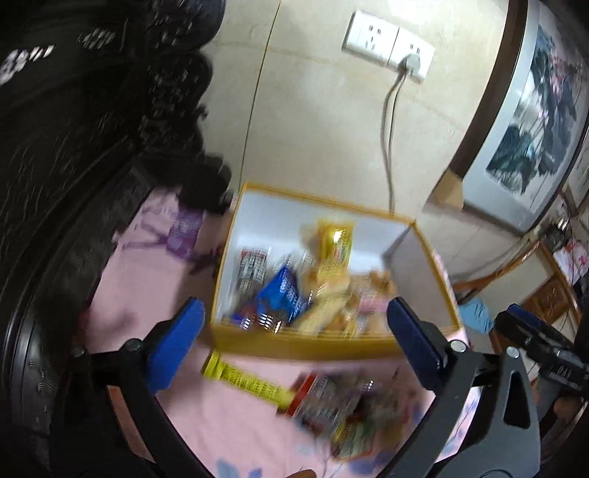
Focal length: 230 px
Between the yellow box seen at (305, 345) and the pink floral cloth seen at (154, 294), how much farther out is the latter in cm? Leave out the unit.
7.8
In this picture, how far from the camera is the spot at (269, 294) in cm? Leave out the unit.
29.5
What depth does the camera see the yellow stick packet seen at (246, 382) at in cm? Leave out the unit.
22.8
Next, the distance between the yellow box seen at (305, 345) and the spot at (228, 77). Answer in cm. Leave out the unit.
43.7
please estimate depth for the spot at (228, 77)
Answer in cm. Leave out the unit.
32.8
